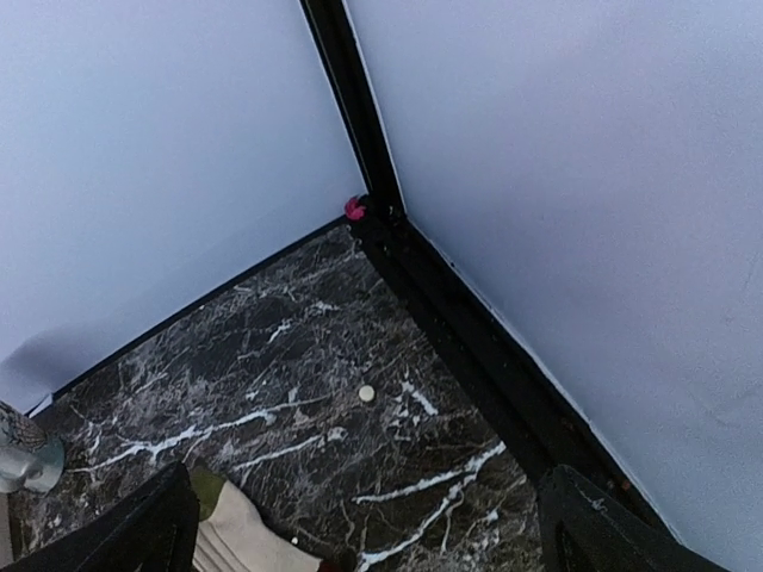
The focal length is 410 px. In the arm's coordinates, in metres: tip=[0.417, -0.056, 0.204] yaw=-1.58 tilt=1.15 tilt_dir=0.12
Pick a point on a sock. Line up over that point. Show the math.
Sock: pixel (234, 542)
Spot straight below the gripper: (450, 539)
Gap right in the image ≈ -0.163 m
Gap up in the image ≈ -0.006 m
Image right, in the arm's axes = (cos(yaw), sin(yaw)) = (cos(-1.58), sin(-1.58)) = (-0.009, -1.000)
Image up, in the arm's axes = (-sin(yaw), cos(yaw)) = (1.000, -0.009)
Move = gap right × image right + gap up × image up = -0.163 × (-0.009, -1.000) + (-0.006) × (1.000, -0.009) = (-0.005, 0.163) m
New position = tip + move = (0.417, -0.056) + (-0.005, 0.163) = (0.412, 0.107) m
Distance to move = √((-0.005)² + 0.163²) = 0.163 m
Already lined up (within 0.02 m)? 0.163 ≥ 0.02, so no
